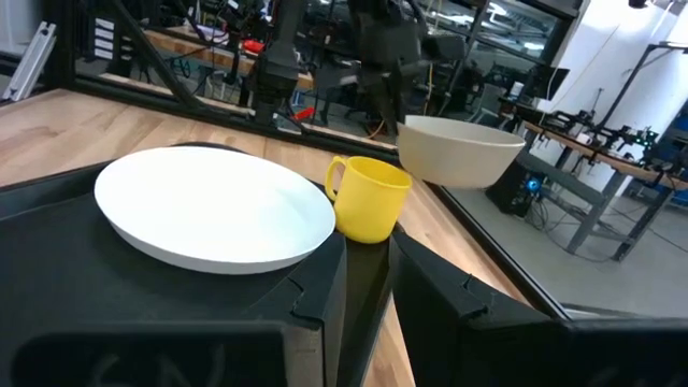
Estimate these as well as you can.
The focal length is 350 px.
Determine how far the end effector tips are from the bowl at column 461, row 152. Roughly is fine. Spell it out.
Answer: Three hundred sixteen millimetres.
